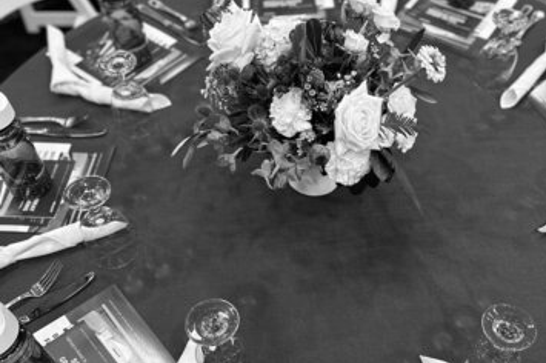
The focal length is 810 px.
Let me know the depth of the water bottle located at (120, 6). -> 1377mm.
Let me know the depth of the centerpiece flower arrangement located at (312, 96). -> 1049mm.
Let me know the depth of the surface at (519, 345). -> 1058mm.
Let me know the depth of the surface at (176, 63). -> 1436mm.
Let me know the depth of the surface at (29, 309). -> 1128mm.
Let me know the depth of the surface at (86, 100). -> 1373mm.
